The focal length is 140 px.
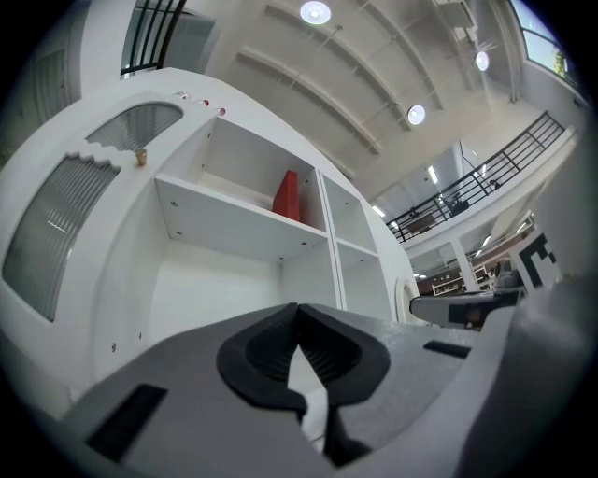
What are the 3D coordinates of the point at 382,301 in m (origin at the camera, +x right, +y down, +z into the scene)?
(0.303, 0.234, 0.447)

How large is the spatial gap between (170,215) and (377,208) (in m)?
6.884

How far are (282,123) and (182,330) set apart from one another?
1.874 metres

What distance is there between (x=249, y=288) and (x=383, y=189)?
5735 mm

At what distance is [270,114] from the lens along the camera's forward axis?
4.288 ft

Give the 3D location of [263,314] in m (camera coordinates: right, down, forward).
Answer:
(-0.024, 0.052, 0.087)

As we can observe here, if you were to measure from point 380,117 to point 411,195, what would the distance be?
348.6cm

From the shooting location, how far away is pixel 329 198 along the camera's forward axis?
65.3cm

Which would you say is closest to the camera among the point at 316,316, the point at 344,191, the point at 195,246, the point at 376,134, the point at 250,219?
the point at 316,316

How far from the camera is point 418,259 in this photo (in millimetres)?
3632

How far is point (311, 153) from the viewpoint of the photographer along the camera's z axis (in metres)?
1.334

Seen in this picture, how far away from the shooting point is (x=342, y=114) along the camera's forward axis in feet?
11.620

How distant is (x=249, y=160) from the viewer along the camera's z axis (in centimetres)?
47.9

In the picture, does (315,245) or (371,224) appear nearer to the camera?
(315,245)

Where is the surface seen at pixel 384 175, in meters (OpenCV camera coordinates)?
(3.251, -2.374, 4.679)

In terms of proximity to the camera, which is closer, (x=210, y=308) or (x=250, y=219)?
(x=250, y=219)

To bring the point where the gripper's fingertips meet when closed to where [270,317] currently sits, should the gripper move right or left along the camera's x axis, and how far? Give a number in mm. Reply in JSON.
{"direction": "left", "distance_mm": 27}

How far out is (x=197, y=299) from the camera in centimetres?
32.6

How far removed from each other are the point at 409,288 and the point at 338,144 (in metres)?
5.079

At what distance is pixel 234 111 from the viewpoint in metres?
0.891

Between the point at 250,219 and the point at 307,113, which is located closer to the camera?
the point at 250,219

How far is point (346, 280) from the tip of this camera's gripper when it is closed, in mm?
557

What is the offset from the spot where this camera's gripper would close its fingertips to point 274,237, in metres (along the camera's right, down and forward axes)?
(-0.071, -0.052, 0.245)

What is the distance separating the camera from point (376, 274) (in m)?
0.501

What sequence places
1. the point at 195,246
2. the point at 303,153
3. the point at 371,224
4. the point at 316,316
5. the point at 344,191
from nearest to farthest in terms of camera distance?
the point at 316,316, the point at 195,246, the point at 344,191, the point at 303,153, the point at 371,224

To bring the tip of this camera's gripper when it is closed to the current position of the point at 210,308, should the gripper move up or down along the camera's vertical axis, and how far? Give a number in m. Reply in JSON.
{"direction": "down", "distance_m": 0.148}

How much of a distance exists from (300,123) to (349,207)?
4631 millimetres
